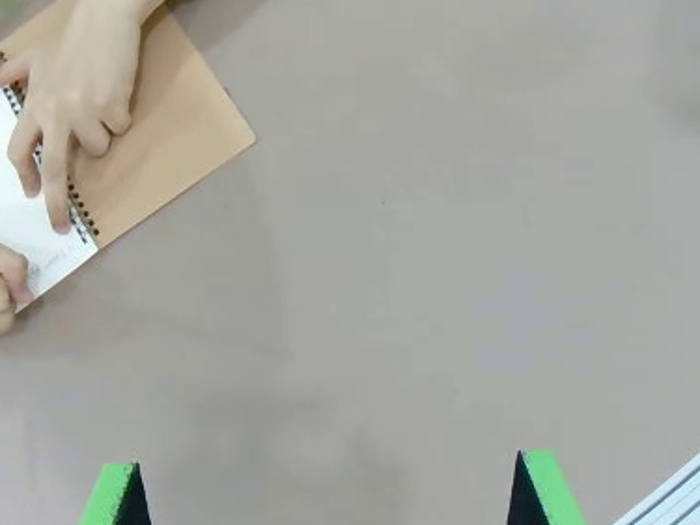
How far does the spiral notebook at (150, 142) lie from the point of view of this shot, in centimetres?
Roughly 47.4 cm
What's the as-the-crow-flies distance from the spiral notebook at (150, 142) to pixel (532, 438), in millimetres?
Roughly 341 mm
